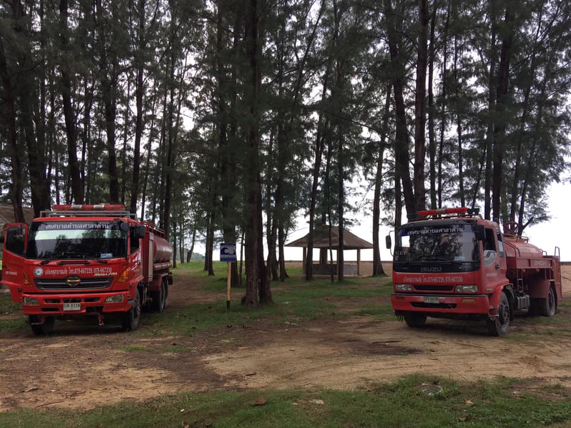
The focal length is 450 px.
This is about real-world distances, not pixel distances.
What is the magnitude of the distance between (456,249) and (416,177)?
578 cm

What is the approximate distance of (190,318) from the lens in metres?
13.3

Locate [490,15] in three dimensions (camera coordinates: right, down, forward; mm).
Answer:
(7117, -6890, 15586)

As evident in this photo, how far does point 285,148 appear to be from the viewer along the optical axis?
590 inches

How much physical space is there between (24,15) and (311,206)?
1633cm

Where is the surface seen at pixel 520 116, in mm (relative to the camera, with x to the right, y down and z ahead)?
(9976, -4160, 19078)

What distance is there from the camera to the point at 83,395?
599 cm

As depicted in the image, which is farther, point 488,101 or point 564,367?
point 488,101

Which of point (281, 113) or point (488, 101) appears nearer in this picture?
point (281, 113)

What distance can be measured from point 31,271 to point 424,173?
18531mm

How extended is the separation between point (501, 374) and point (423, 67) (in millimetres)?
11688

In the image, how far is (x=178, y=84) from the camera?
75.6 feet

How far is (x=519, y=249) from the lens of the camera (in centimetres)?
1247

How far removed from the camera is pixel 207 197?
19266mm

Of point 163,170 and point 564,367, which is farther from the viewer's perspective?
point 163,170

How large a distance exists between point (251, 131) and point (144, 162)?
1884 cm

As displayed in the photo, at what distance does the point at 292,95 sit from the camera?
16.0 meters

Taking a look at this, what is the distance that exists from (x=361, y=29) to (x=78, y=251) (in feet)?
39.3

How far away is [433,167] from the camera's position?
22.7 m

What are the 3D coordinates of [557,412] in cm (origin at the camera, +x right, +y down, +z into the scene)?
(306, 223, 504)

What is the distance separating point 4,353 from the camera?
8.70 metres

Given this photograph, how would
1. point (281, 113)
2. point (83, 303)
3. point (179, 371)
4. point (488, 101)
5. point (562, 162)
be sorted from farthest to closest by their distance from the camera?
1. point (562, 162)
2. point (488, 101)
3. point (281, 113)
4. point (83, 303)
5. point (179, 371)

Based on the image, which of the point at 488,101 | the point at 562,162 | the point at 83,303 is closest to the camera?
the point at 83,303
